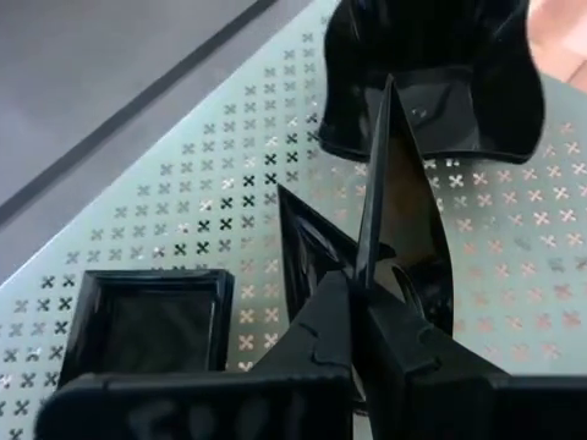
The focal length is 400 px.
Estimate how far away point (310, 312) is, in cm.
8.0
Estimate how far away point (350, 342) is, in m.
0.070
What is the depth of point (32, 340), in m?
0.184
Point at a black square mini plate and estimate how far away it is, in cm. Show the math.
Pixel: (149, 329)
Endpoints: (71, 329), (229, 326)
Span in pixels = √((229 − 71)² + (329 − 326)²) = 158 px
Actual span ≈ 6.7 cm
Distance = focal length × actual span / span in pixels = 400 × 6.7 / 158 = 17.0 cm
